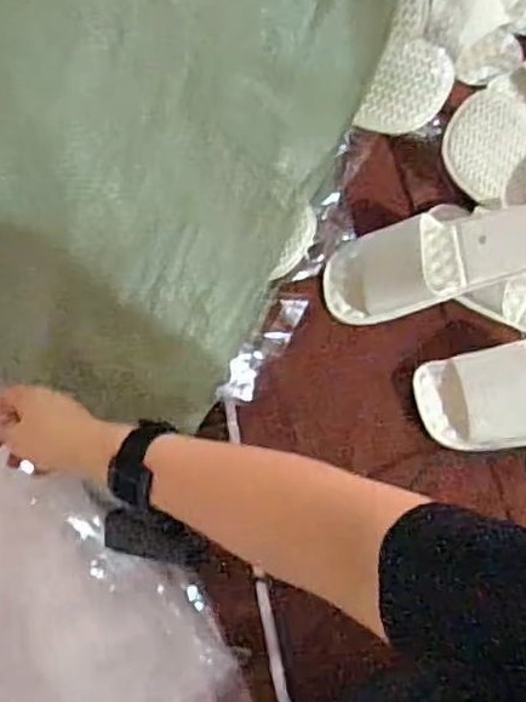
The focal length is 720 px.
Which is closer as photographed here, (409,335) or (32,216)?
(32,216)

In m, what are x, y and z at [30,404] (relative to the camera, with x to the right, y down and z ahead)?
(-0.171, 0.040, 0.531)

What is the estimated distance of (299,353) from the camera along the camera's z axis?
0.751m

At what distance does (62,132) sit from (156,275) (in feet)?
0.435

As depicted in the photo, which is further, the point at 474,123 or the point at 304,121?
the point at 474,123

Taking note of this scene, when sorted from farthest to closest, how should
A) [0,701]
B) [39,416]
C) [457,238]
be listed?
[457,238]
[0,701]
[39,416]

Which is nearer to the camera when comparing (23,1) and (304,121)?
(23,1)

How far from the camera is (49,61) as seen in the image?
1.841 ft

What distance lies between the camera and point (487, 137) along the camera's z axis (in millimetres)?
755

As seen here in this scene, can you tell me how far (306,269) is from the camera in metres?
0.760

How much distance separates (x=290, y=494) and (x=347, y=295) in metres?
0.372

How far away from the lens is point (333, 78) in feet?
2.153

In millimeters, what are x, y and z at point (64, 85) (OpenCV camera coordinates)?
(-152, -202, 567)

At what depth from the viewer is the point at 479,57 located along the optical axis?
2.836 ft

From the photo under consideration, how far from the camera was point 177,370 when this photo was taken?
635 mm

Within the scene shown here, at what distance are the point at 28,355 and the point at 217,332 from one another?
6.41 inches

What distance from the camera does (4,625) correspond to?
59.7cm

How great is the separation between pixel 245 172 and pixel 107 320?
0.571ft

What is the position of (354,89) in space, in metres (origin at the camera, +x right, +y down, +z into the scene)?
(0.082, -0.233, 0.655)

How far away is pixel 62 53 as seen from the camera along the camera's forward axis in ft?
1.841

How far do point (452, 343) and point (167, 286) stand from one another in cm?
30.6

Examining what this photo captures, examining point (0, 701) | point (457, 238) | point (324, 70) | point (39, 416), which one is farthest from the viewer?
point (457, 238)

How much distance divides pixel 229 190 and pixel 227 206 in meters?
0.013
